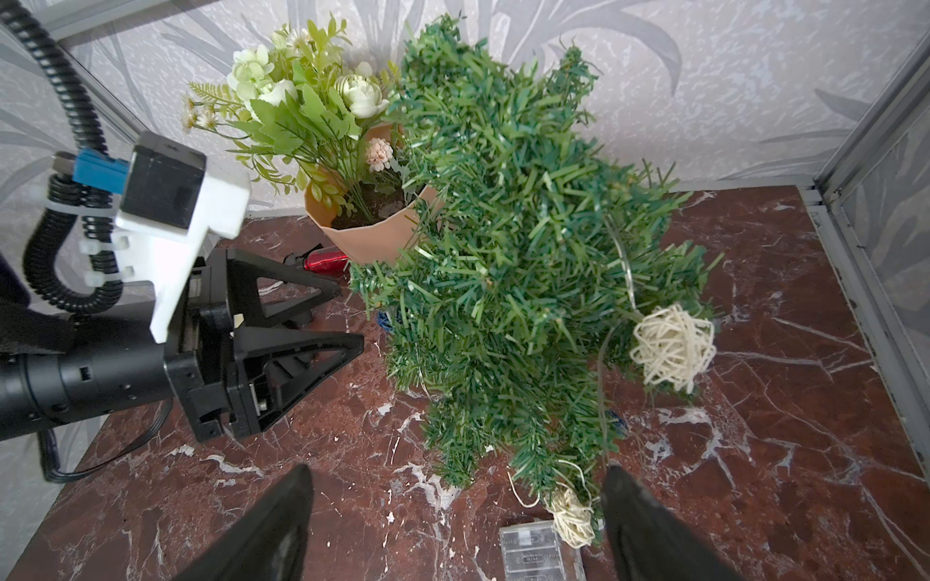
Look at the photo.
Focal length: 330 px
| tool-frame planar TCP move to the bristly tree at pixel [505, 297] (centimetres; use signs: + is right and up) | (2, 2) |
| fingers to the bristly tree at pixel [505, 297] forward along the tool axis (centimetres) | 7 |
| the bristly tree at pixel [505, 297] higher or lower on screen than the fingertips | higher |
